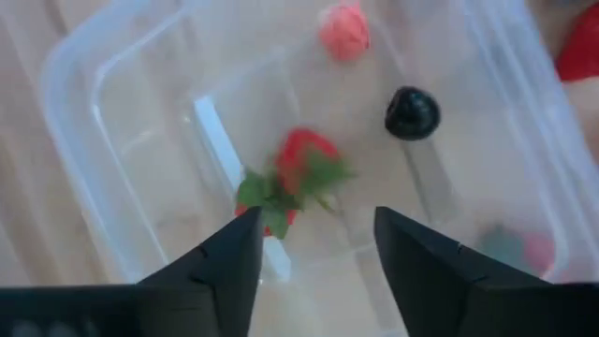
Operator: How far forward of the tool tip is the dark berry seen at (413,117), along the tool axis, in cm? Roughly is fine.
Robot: 5
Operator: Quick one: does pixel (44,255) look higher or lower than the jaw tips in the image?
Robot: lower
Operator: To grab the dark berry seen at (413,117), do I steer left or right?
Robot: right
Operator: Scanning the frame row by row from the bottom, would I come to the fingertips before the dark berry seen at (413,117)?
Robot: yes
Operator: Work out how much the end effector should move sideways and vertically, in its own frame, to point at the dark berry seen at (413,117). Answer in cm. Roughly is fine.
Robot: right by 4; up by 3
